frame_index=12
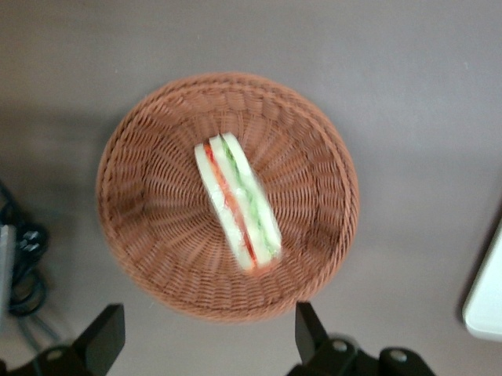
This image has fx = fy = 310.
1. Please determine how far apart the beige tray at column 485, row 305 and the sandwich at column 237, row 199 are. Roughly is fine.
roughly 0.39 metres
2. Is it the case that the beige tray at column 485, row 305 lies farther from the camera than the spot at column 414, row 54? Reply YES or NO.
YES
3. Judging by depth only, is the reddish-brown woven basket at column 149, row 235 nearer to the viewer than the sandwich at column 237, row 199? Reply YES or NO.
NO
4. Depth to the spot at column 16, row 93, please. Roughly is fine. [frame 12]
The spot at column 16, row 93 sits about 0.35 metres away.
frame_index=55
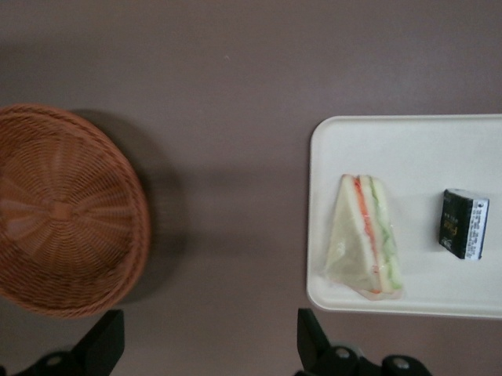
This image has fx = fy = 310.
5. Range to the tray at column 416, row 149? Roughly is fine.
That's 0.38 metres.
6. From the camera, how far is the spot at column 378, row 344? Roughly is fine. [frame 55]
Looks like 0.43 metres.
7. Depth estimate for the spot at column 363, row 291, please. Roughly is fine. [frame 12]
I'd say 0.42 metres.
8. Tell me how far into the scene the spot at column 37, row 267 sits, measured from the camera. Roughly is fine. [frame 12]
I'd say 0.42 metres.
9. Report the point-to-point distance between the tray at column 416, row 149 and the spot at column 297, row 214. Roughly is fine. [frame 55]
I'd say 0.17 metres.
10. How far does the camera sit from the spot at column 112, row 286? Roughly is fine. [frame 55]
Looks like 0.41 metres.
